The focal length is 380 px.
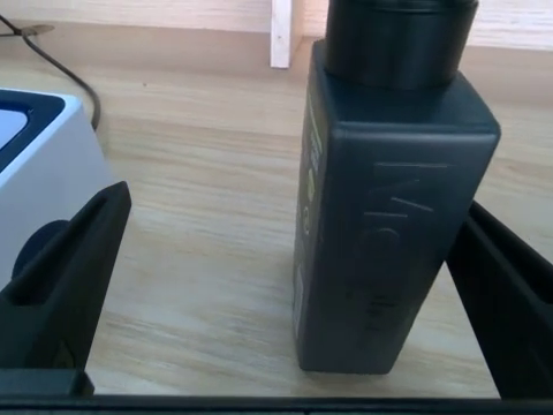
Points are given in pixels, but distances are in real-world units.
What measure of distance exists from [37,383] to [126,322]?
0.115m

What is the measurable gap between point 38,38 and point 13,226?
420 millimetres

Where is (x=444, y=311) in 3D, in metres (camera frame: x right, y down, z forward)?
(0.075, 0.047, 0.174)

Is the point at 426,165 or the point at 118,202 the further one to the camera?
the point at 118,202

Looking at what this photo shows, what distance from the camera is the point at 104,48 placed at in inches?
16.13

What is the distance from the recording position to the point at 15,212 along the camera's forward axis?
0.424 feet

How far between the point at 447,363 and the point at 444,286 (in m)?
0.039

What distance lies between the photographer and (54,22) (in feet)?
1.582

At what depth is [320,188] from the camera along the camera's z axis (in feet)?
0.292

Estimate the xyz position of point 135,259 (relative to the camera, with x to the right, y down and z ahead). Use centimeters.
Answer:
(-7.3, 2.7, 18.9)

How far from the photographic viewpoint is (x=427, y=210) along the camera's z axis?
0.292ft

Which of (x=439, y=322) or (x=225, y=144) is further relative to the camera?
(x=225, y=144)

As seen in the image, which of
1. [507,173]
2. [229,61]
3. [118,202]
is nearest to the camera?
[118,202]

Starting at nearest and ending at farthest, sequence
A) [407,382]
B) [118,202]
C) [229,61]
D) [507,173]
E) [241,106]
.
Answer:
1. [118,202]
2. [407,382]
3. [507,173]
4. [241,106]
5. [229,61]

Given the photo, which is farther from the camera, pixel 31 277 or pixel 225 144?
pixel 225 144

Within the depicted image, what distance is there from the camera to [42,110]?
15.2cm

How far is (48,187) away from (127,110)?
0.589ft

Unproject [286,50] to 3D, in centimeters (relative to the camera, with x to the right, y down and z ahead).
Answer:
(0.9, -15.1, 36.2)

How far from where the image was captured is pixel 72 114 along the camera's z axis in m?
0.152

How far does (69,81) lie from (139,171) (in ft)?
0.579

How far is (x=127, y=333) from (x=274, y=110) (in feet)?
0.696

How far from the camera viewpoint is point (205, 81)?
349 mm

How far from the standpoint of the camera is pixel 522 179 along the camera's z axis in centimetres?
24.6
